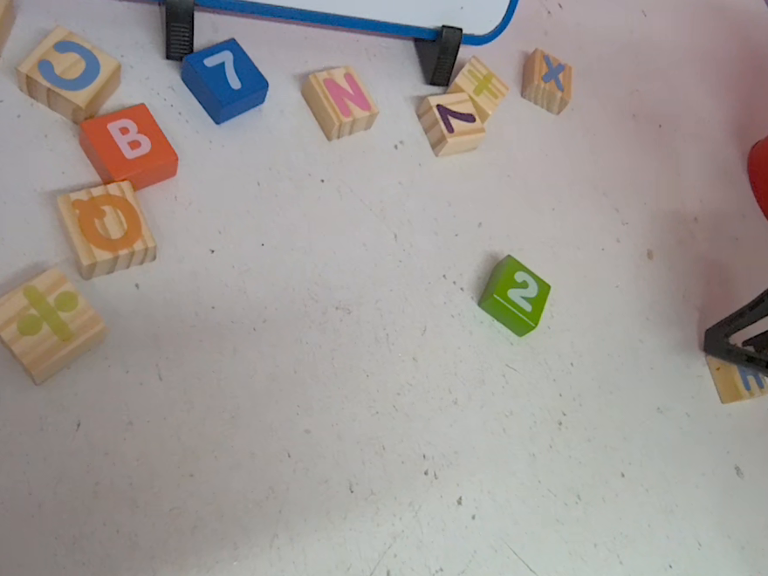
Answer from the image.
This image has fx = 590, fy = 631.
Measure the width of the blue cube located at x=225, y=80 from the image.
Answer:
0.032 meters.
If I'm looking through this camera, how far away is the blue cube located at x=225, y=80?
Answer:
0.279 meters.
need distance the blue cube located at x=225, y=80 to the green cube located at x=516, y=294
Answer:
0.175 meters.
